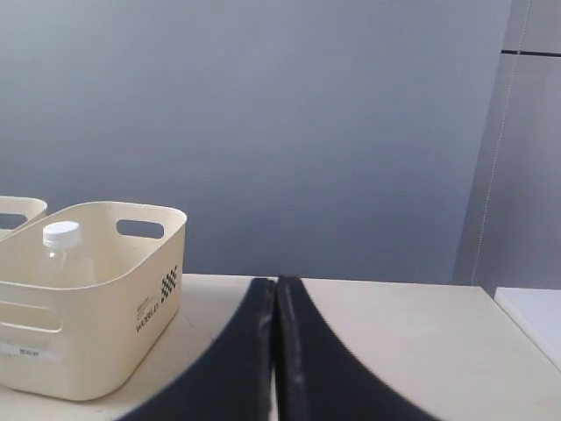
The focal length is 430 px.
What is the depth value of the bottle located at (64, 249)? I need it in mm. 508 mm
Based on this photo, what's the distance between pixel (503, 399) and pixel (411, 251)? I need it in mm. 611 mm
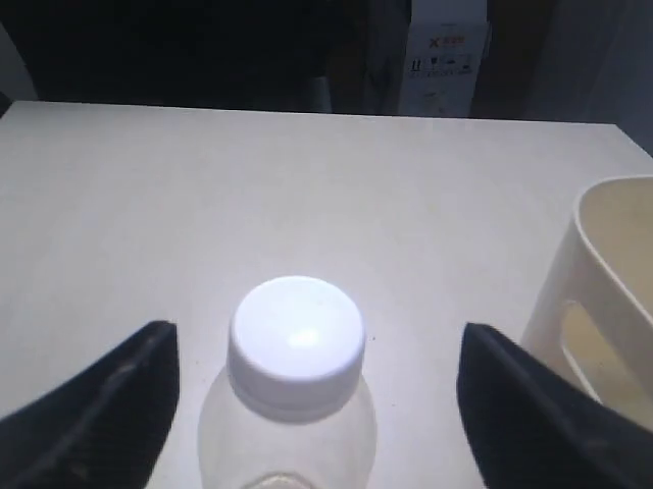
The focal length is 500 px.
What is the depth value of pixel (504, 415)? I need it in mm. 96 mm
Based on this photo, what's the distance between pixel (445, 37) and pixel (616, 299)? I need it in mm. 1201 mm
